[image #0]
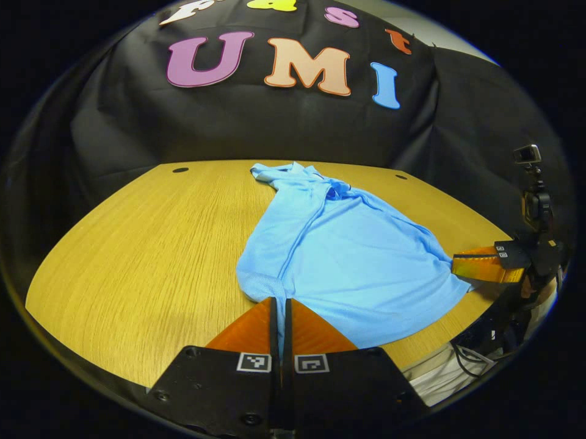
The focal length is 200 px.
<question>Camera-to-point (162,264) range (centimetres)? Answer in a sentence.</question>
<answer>The z-distance from the camera to point (162,264) is 17.5cm.</answer>
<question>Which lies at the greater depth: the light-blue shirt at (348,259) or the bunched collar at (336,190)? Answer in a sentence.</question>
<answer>Looking at the light-blue shirt at (348,259) and the bunched collar at (336,190), the one further back is the bunched collar.</answer>
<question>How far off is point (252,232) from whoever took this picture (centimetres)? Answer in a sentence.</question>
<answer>The camera depth at point (252,232) is 25.4cm.</answer>
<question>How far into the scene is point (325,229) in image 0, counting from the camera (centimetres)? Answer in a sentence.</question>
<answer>Point (325,229) in image 0 lies at roughly 28.0cm from the camera.</answer>
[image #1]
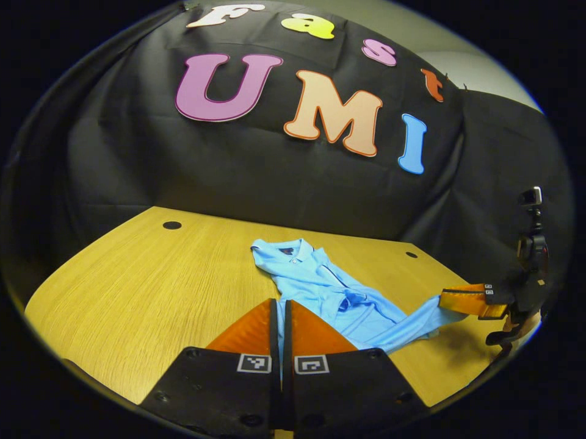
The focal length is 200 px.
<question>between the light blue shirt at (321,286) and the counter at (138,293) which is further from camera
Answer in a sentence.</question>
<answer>As for the light blue shirt at (321,286) and the counter at (138,293), the farther away is the light blue shirt.</answer>
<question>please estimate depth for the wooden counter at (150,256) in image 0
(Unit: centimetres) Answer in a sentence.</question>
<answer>The camera depth at the wooden counter at (150,256) in image 0 is 18.2cm.</answer>
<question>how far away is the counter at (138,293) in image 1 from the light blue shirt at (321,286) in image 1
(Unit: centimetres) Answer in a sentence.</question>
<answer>As the crow flies, the light blue shirt at (321,286) in image 1 to the counter at (138,293) in image 1 is 29.1cm.</answer>
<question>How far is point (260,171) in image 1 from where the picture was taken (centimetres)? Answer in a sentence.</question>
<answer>The distance from the camera to point (260,171) in image 1 comes out to 56.6cm.</answer>
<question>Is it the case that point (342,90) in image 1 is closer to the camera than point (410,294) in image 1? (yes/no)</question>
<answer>no</answer>
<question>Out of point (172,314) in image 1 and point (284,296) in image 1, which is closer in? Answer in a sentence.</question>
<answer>Looking at point (172,314) in image 1 and point (284,296) in image 1, what sits nearer the lens is point (172,314) in image 1.</answer>
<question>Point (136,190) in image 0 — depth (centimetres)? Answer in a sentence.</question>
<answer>The camera depth at point (136,190) in image 0 is 35.9cm.</answer>
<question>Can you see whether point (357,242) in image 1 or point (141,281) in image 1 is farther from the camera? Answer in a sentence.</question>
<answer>Of point (357,242) in image 1 and point (141,281) in image 1, the one farther from the camera is point (357,242) in image 1.</answer>
